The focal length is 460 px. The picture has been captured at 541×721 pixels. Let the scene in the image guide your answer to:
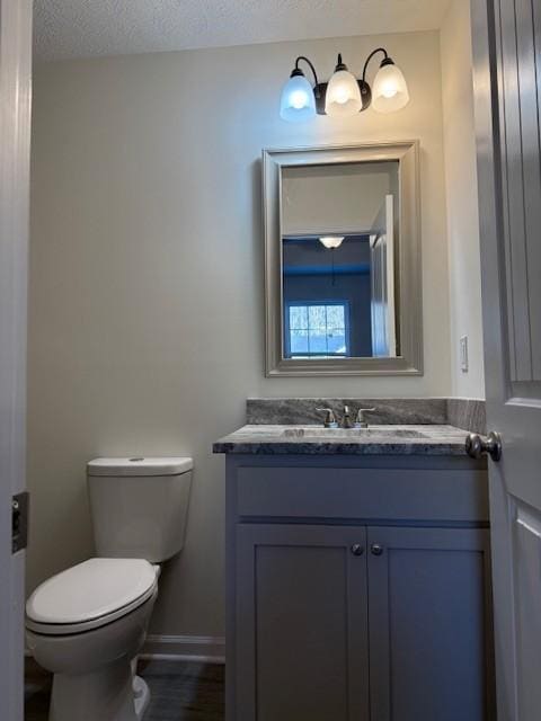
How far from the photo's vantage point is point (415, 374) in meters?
1.76

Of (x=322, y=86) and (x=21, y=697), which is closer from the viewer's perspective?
(x=21, y=697)

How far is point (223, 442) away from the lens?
125 centimetres

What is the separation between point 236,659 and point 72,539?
1.00 meters

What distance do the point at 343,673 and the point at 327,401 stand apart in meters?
0.87

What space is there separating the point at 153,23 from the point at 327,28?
68cm

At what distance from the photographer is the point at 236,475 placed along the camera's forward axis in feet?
4.07

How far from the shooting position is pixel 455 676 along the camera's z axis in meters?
1.13

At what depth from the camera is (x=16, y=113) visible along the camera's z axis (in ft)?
1.73

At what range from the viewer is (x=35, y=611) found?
120cm

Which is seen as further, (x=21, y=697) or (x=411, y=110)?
(x=411, y=110)

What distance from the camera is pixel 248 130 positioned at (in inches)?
73.6

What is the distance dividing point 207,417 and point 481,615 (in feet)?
3.69

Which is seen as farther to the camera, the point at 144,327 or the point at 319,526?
the point at 144,327

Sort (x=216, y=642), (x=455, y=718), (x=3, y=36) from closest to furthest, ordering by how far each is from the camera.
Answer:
(x=3, y=36) → (x=455, y=718) → (x=216, y=642)

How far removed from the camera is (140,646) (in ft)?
4.42

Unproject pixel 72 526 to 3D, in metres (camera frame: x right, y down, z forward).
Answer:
(-0.81, 0.68, 1.88)

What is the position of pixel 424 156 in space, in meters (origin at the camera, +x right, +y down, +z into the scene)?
(0.60, -0.80, 1.78)

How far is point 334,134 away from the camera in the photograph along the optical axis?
1813mm

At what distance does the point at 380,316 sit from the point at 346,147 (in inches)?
26.5

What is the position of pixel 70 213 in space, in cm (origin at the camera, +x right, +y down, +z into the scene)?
(-85, -62, 193)

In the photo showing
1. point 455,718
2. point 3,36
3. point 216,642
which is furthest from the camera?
point 216,642

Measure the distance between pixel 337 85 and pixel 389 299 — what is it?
82 centimetres
